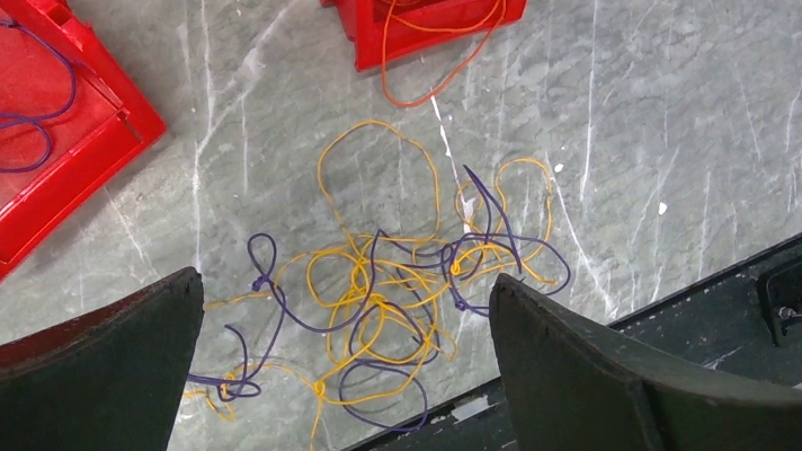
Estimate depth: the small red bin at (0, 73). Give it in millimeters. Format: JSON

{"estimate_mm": 263}

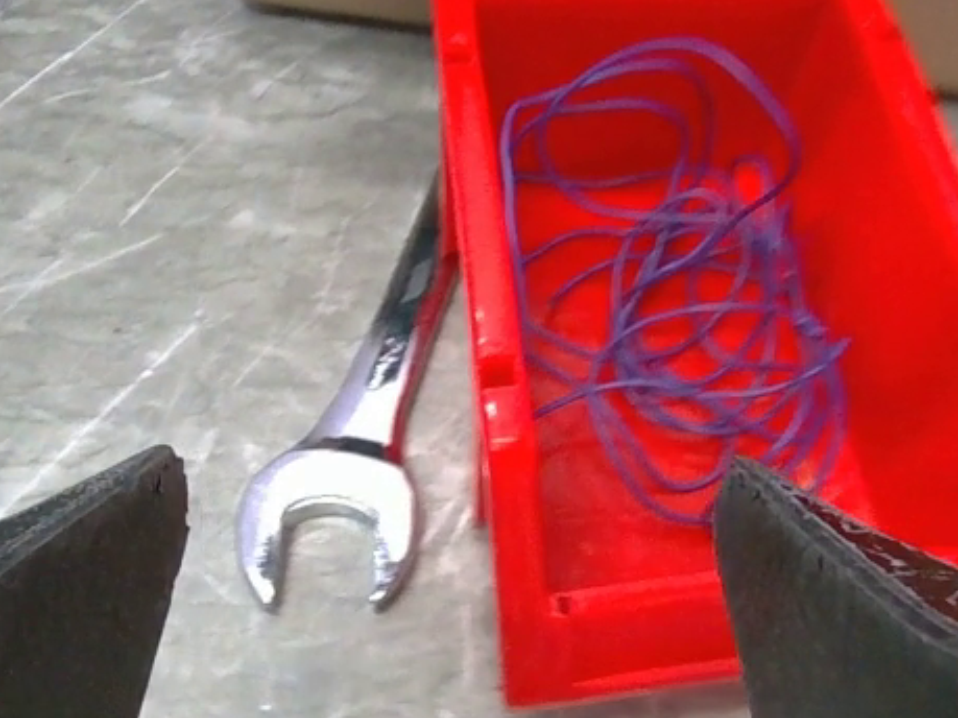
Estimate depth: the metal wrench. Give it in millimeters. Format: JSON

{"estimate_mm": 246}

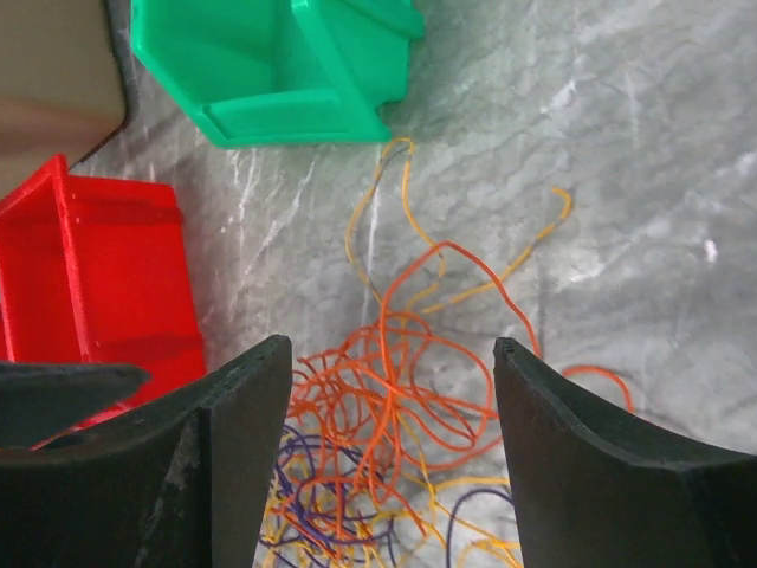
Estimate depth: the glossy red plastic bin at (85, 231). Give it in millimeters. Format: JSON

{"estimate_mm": 304}

